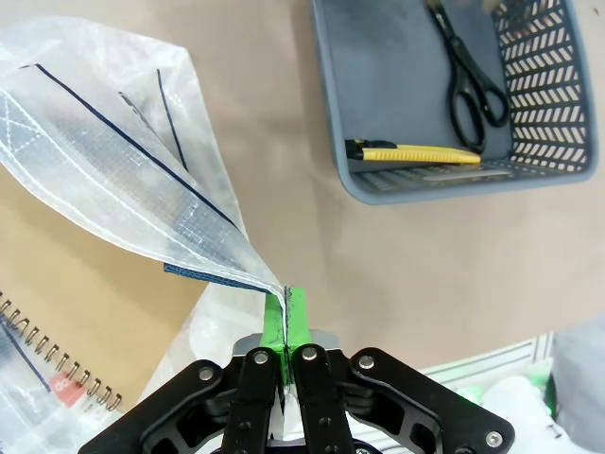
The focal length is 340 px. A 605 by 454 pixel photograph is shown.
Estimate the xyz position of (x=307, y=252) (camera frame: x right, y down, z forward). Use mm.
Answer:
(5, 19, 350)

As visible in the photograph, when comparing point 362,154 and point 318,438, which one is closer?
point 318,438

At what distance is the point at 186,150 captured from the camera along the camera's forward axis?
1.037 ft

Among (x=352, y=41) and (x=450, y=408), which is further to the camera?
(x=352, y=41)

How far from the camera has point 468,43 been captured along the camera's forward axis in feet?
1.003

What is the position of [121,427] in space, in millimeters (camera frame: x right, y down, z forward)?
(-49, 53, 73)

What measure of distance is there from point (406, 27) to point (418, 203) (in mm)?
190

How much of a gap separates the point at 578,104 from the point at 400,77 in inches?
7.10

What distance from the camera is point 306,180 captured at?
33.4 centimetres

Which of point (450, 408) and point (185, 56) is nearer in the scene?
point (450, 408)

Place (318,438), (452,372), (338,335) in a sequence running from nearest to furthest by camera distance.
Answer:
(318,438)
(338,335)
(452,372)

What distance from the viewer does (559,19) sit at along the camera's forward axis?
20.1 centimetres

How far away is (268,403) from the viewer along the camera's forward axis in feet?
0.272

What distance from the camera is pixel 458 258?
1.174 feet

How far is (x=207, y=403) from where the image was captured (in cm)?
9.1

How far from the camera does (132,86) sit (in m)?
0.288

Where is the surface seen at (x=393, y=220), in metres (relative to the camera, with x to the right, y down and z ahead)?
(0.094, -0.013, 0.346)

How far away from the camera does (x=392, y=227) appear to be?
0.348 meters

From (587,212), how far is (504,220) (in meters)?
0.155

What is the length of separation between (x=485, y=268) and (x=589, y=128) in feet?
0.670

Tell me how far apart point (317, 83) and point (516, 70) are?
0.223m

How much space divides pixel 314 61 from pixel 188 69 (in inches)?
4.87

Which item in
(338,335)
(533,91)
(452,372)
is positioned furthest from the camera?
(452,372)
